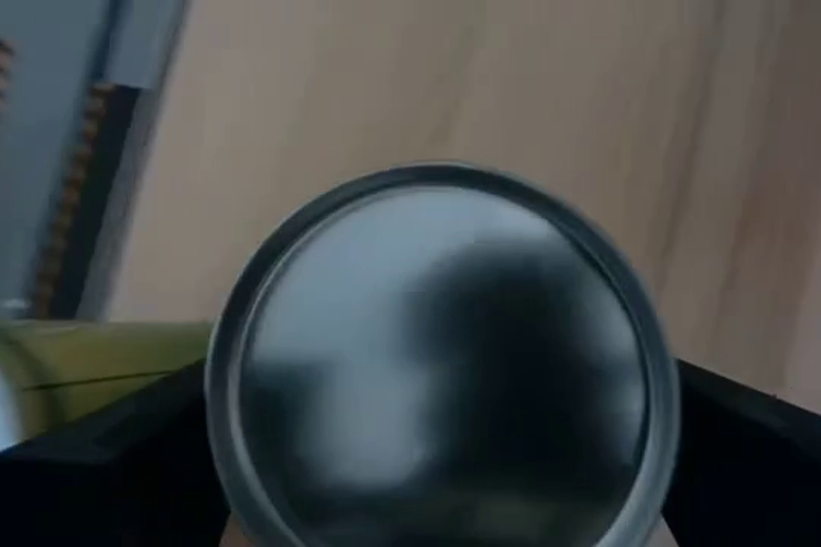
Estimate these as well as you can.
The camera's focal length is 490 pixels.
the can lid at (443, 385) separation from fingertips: 0.04 m.
